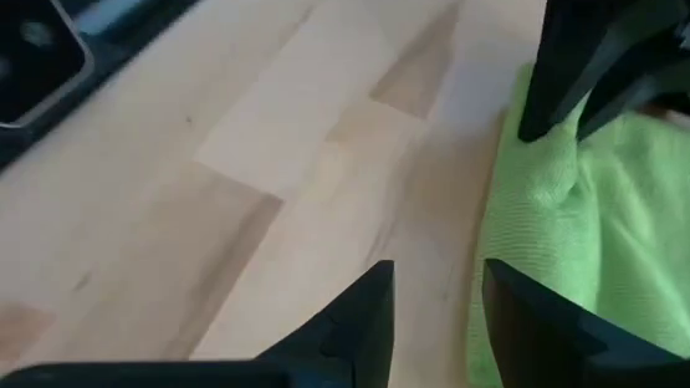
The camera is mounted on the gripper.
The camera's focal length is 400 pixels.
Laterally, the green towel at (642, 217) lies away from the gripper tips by 10.3 cm right.
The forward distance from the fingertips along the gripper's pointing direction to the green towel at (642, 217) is 8.0 cm.
